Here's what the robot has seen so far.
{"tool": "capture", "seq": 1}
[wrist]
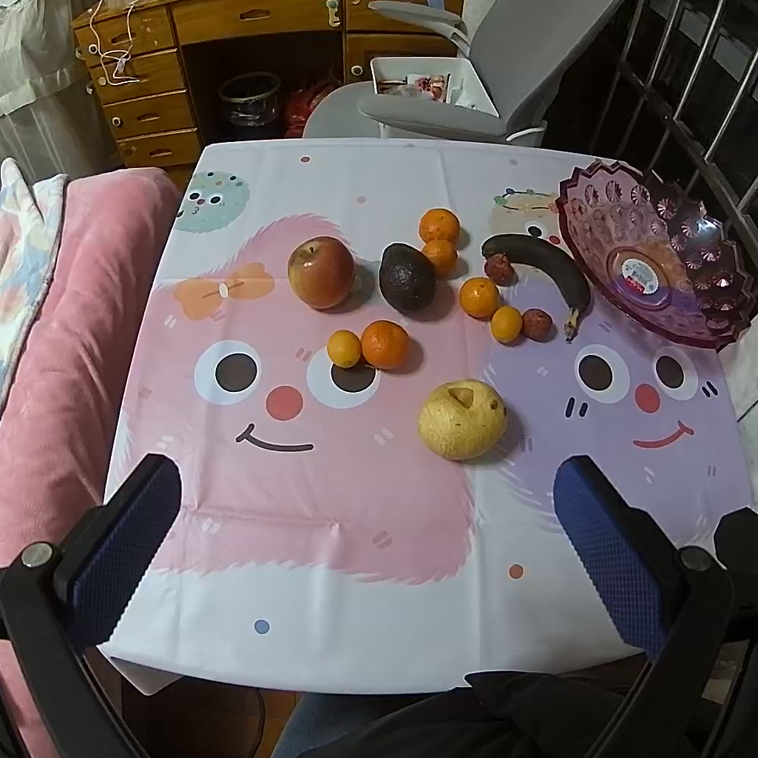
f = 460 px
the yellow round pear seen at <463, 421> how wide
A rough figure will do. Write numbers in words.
Three inches
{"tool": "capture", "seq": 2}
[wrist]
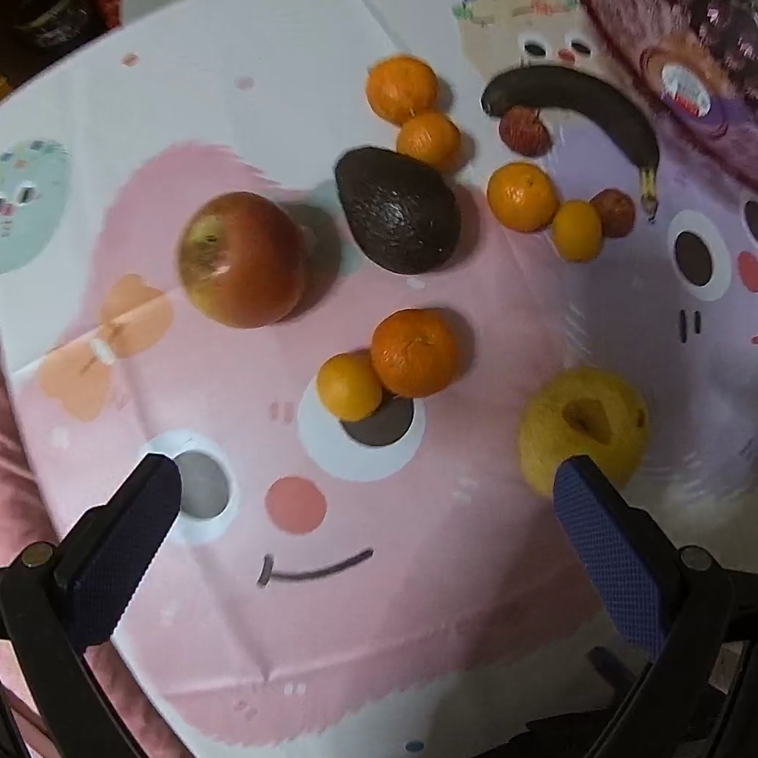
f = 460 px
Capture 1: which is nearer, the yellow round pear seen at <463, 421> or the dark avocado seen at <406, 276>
The yellow round pear
